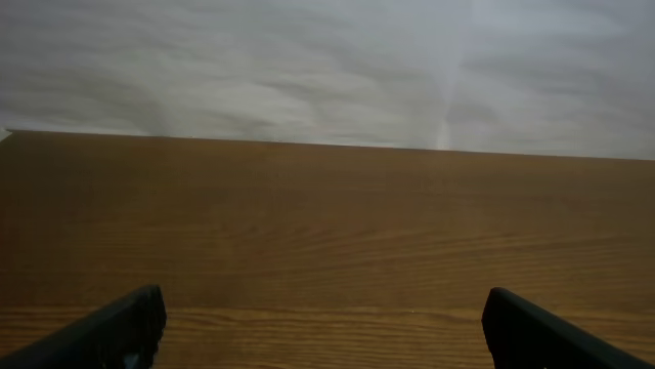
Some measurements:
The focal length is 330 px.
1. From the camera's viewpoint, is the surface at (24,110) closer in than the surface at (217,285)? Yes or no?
No
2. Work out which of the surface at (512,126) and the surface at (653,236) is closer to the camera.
The surface at (653,236)
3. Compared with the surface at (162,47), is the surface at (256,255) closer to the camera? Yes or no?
Yes
